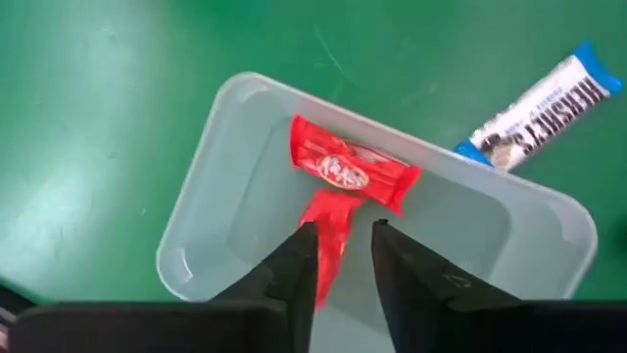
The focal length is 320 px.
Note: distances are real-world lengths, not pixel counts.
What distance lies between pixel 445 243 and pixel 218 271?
0.485 feet

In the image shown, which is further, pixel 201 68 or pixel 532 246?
pixel 201 68

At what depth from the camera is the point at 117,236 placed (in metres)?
0.263

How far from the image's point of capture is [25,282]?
0.937ft

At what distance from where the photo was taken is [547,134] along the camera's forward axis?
0.185 m

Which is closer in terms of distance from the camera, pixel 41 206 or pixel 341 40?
pixel 341 40

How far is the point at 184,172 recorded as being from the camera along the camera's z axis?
24.7 cm

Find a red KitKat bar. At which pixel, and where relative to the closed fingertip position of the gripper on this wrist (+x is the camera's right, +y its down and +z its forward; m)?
[349,169], offset (0.010, -0.026, 0.089)

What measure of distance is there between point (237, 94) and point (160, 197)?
131mm

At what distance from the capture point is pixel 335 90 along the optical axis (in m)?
0.220

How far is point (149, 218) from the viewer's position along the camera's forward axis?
0.838ft

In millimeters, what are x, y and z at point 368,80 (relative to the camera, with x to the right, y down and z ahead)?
(36, -67, 215)

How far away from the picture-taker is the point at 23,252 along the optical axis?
0.286m

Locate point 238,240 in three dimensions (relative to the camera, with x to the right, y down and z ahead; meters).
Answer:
(-0.058, 0.045, 0.236)

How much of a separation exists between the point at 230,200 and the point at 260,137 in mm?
51

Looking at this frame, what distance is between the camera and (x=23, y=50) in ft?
0.934

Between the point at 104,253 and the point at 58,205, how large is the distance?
6.3 centimetres

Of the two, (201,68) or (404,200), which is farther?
(201,68)
